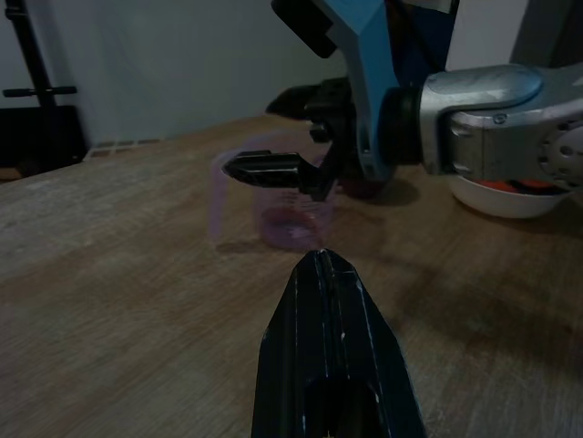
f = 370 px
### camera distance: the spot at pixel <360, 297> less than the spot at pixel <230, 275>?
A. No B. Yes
B. Yes

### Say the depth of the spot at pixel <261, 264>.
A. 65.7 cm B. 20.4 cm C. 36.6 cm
C. 36.6 cm

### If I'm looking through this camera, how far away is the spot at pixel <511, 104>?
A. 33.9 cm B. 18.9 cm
B. 18.9 cm

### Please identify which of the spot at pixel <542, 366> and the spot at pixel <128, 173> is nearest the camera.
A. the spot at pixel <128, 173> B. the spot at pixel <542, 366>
B. the spot at pixel <542, 366>

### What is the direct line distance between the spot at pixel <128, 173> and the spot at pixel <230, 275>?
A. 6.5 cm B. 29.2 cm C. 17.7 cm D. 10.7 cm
B. 29.2 cm

